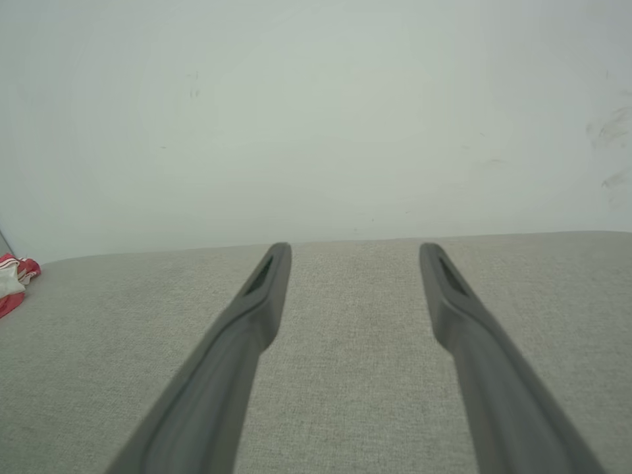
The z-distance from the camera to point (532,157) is 52.7 cm.
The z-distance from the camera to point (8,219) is 91.8 cm.
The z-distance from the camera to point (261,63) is 57.8 cm.
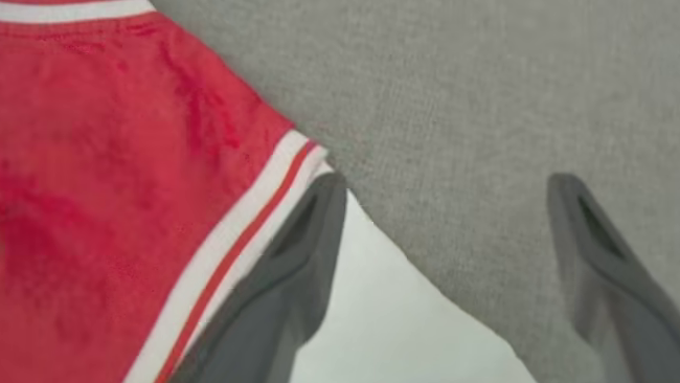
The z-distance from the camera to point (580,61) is 21.7 cm.
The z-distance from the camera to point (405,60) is 21.5 cm.
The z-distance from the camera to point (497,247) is 19.4 cm.
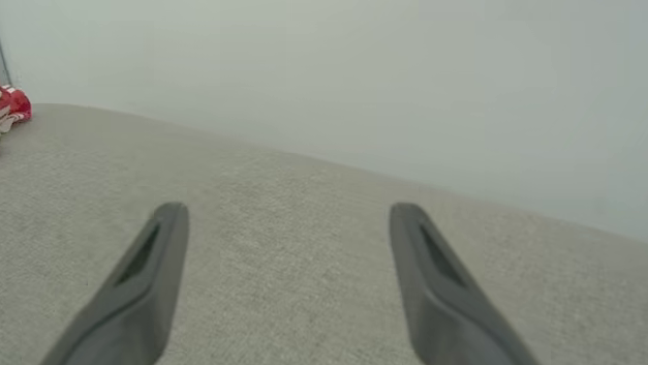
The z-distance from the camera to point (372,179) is 40.7 cm.
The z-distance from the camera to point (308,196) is 36.8 cm.
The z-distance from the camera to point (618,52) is 44.2 cm.
